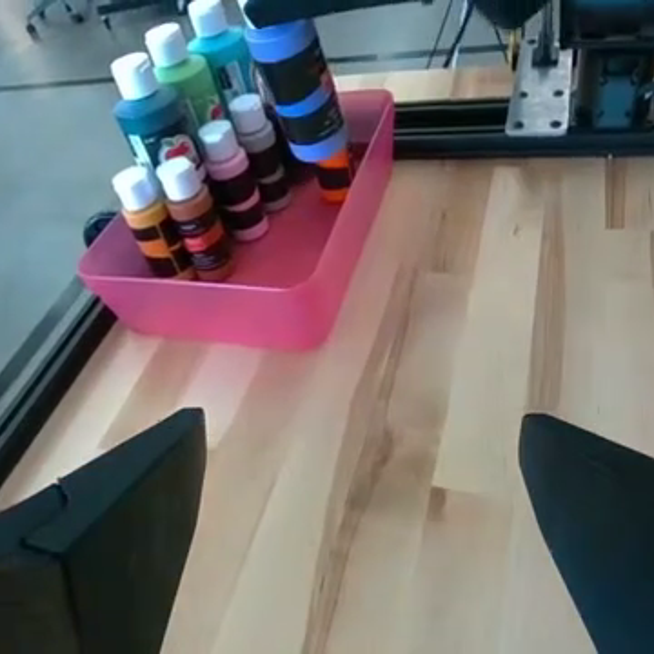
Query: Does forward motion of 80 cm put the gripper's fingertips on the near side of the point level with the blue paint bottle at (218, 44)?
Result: nope
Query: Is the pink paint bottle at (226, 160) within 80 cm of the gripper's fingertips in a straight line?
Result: yep
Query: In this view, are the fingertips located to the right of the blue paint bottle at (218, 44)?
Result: yep
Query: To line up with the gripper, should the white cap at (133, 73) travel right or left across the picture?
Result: right
